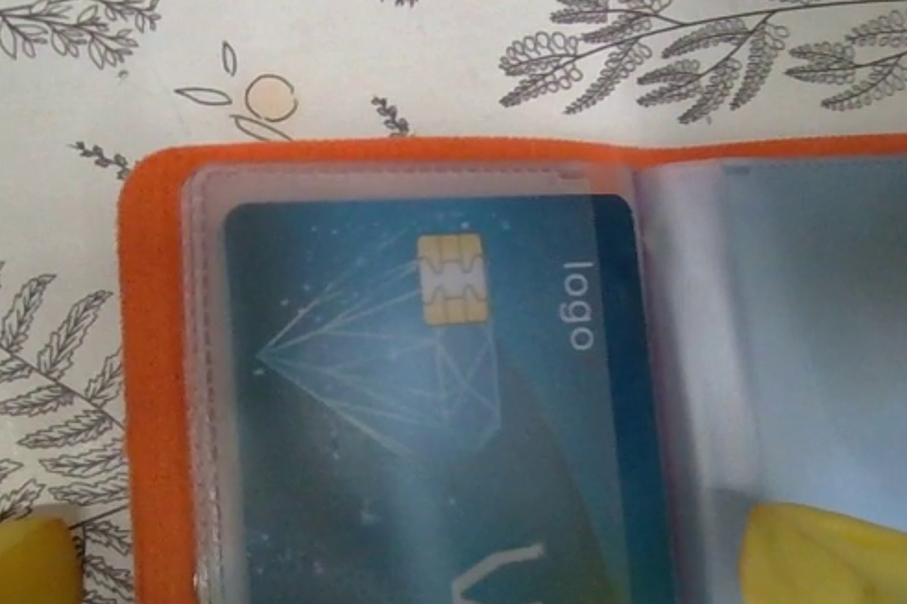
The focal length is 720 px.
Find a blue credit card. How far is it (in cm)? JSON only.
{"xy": [457, 527], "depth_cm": 8.7}
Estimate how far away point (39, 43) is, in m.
0.103
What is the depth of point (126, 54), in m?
0.104
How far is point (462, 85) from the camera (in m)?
0.110
